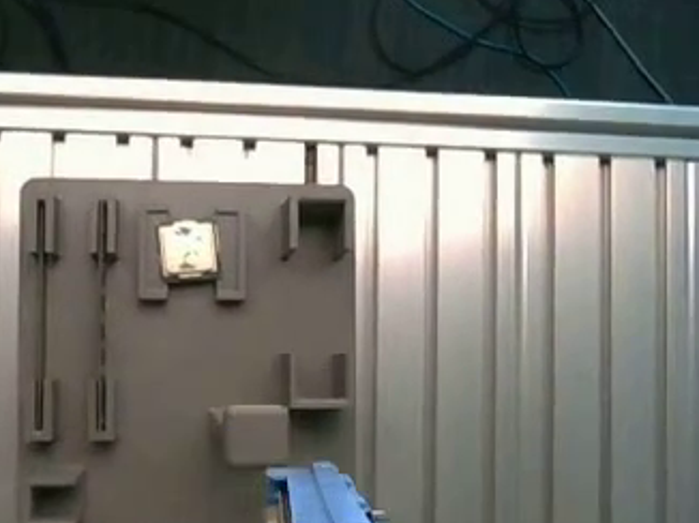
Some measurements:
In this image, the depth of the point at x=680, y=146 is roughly 61 centimetres.
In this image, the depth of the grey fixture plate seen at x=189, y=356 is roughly 52 centimetres.
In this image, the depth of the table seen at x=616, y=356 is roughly 58 centimetres.
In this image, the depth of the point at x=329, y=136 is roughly 56 centimetres.
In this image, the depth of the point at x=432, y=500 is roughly 54 centimetres.
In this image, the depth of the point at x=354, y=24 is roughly 148 centimetres.
